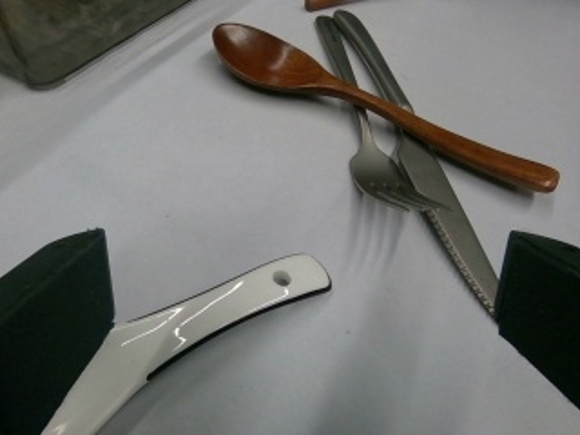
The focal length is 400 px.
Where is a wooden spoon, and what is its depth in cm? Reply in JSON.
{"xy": [267, 62], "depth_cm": 20.7}
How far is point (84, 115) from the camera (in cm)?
19.0
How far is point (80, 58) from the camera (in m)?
0.21
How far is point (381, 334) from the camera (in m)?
0.13
